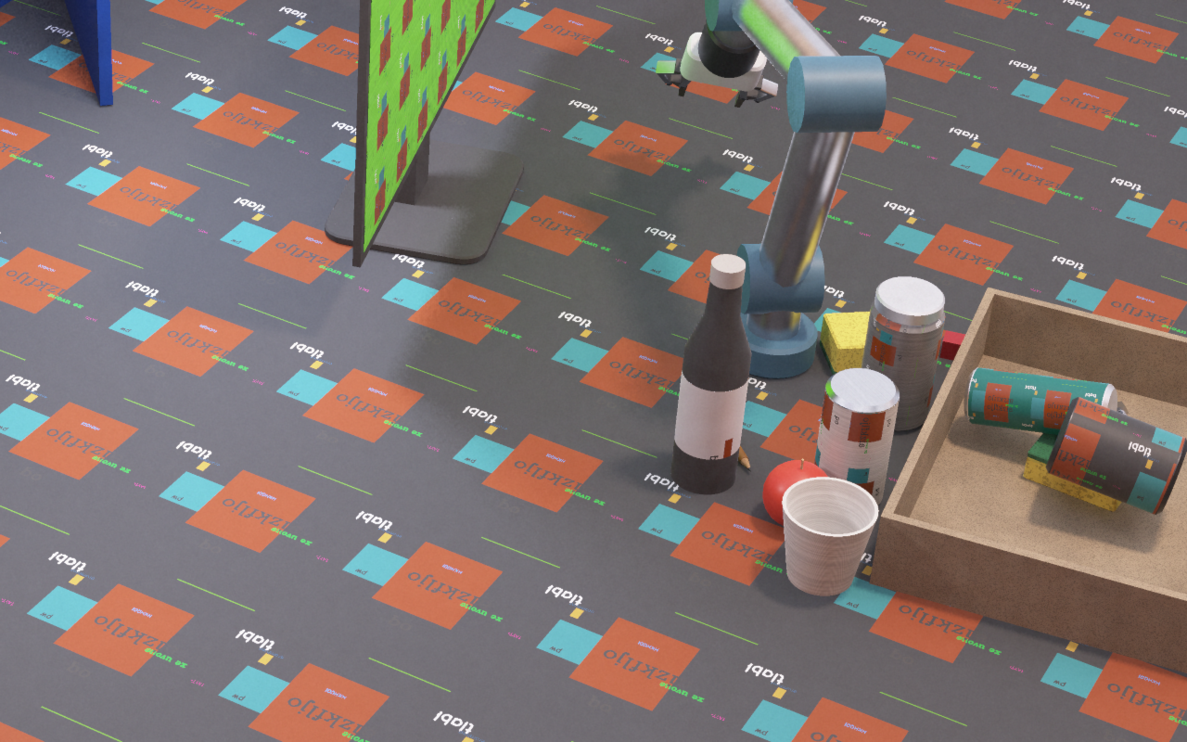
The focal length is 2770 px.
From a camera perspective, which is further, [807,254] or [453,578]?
[807,254]

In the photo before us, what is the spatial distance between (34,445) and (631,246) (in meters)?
0.68

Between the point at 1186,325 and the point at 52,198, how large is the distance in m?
1.17

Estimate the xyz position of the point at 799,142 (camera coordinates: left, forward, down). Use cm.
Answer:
(-18.4, 246.9, -20.4)

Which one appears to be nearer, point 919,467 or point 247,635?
point 247,635

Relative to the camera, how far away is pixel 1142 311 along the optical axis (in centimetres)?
282.8

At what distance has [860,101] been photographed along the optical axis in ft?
7.89

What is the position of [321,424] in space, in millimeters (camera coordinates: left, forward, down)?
(252, 2566, 49)

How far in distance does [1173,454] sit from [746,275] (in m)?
0.44

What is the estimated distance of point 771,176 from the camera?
2994 millimetres

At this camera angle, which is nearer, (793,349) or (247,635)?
(247,635)

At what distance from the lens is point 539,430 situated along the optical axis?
2583 millimetres

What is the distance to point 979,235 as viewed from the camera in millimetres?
2927

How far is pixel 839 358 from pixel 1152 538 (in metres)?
0.35

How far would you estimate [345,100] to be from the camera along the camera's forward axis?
10.043 feet

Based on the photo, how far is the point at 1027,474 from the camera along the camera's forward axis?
2.57 m

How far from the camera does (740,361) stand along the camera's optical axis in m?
2.45

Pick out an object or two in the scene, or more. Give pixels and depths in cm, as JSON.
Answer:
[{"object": "monitor", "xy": [400, 147], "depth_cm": 270.2}, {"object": "can", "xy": [1028, 399], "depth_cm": 255.7}]
